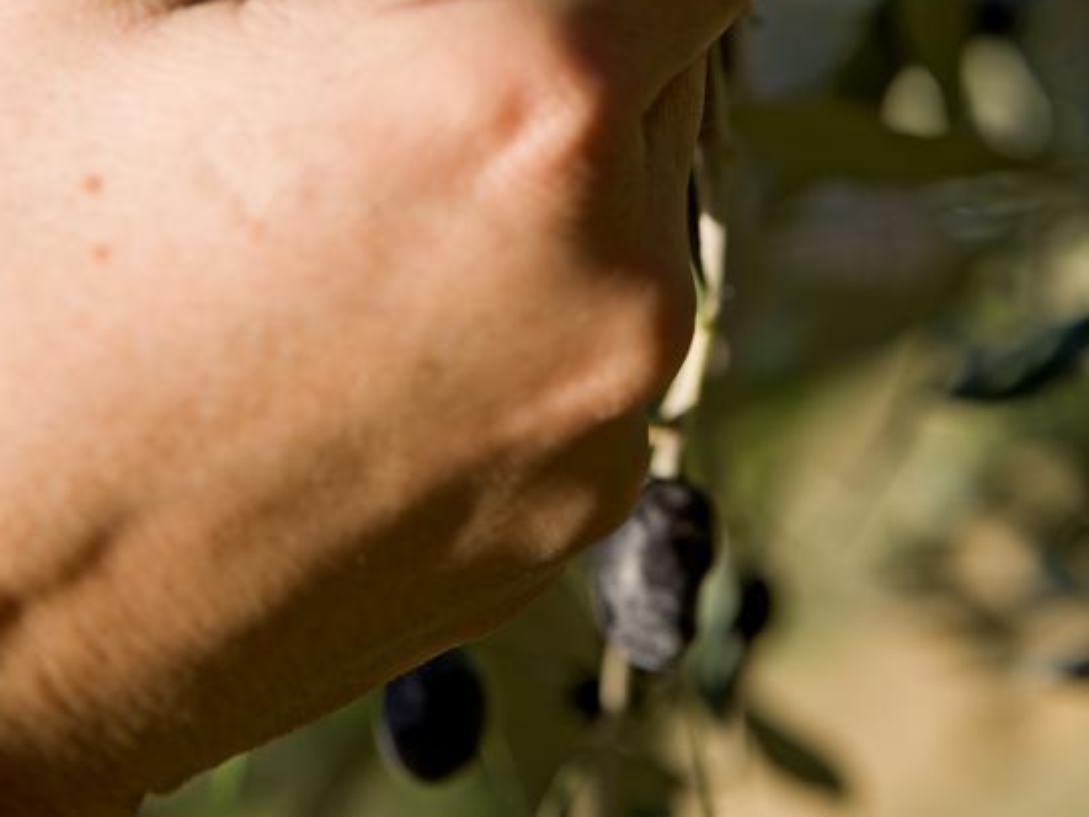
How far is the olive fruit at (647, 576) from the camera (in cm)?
53.1
